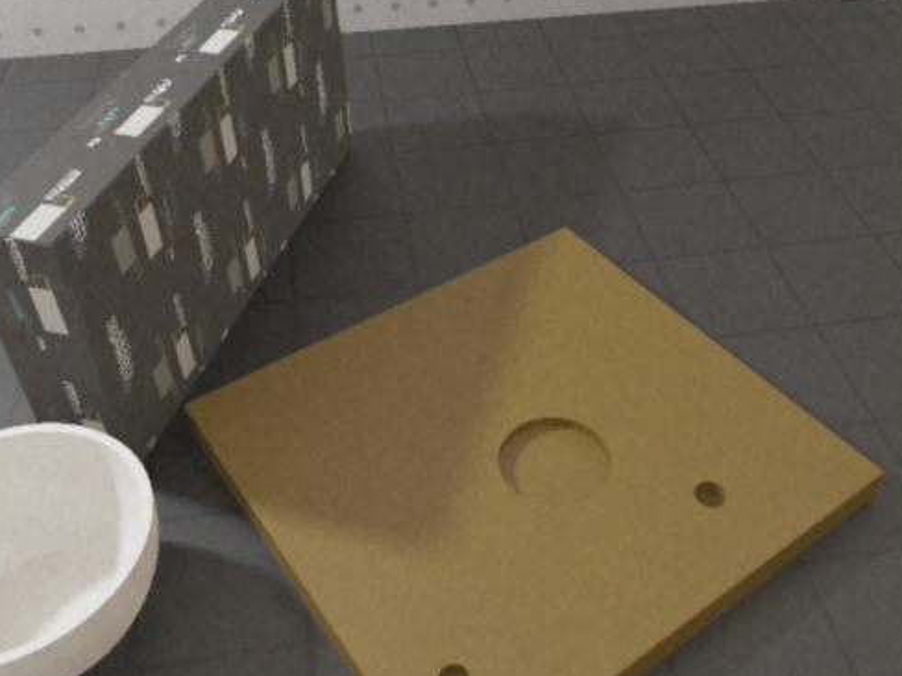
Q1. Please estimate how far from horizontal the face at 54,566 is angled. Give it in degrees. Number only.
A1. 0

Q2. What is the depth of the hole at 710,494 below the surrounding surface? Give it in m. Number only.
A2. 0.006

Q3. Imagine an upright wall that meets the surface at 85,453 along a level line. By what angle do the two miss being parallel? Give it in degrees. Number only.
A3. 6

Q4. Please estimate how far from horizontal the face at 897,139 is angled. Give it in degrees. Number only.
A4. 0

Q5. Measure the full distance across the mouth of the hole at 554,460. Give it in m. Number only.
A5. 0.040

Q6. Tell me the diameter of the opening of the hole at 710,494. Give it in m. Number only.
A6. 0.011

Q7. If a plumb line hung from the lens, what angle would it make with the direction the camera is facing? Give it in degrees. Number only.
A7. 46

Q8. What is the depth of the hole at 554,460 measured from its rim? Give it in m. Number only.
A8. 0.005

